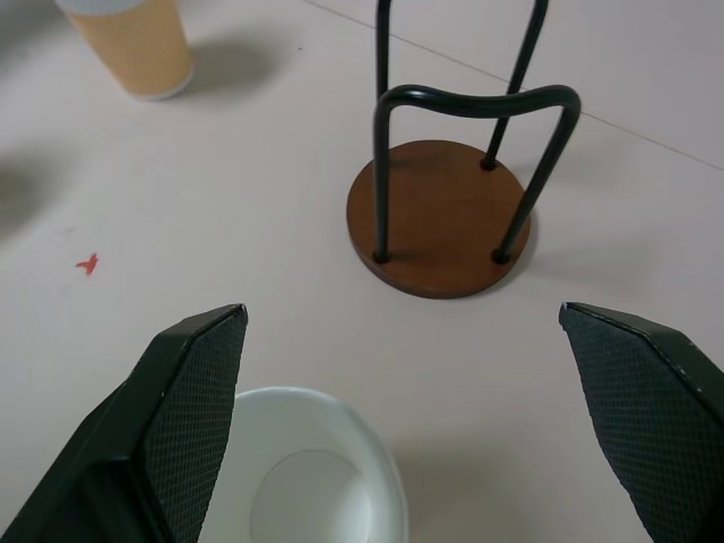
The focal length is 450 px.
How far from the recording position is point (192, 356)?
0.07 metres

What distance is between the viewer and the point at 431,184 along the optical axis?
27.1 centimetres

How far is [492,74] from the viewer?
0.31 m

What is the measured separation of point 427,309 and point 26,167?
276mm

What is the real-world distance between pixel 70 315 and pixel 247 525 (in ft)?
0.49

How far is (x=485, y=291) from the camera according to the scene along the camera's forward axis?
9.56 inches

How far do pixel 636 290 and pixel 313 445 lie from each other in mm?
187

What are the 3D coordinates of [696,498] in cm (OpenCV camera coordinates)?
(4.8, 3.2, 6.3)

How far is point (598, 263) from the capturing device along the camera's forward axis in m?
0.25

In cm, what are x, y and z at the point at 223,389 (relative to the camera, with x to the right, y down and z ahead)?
(-2.6, 2.3, 8.7)

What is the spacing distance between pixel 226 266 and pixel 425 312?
0.11m

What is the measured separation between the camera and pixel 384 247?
0.768ft

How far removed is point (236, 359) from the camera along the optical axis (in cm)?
9.8

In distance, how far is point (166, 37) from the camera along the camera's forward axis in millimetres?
289

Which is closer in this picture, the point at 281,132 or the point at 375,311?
the point at 375,311

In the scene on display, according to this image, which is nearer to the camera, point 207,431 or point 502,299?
point 207,431

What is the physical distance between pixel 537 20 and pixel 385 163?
98 millimetres

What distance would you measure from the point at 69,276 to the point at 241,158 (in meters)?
0.12

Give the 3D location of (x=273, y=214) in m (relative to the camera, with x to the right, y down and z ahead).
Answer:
(-0.050, -0.035, 0.269)

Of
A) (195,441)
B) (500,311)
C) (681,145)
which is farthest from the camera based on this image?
(681,145)

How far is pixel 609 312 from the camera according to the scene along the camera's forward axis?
92mm

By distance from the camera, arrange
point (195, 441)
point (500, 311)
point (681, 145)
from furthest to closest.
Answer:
point (681, 145), point (500, 311), point (195, 441)
